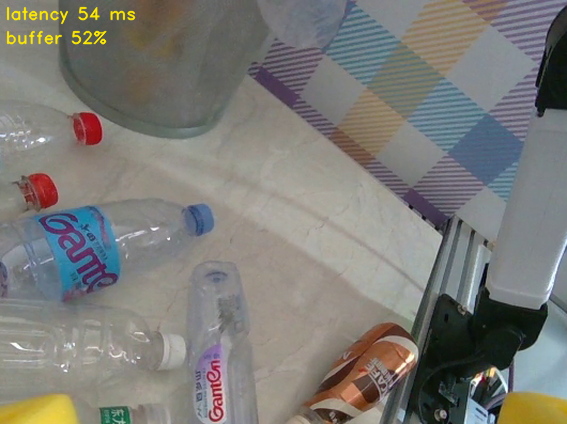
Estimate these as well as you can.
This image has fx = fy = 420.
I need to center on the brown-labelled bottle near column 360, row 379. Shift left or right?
Right
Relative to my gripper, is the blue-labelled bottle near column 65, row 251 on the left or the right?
Left
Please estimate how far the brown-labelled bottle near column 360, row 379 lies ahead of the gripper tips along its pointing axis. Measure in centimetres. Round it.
23cm
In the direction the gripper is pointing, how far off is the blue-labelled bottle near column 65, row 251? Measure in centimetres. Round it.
21cm
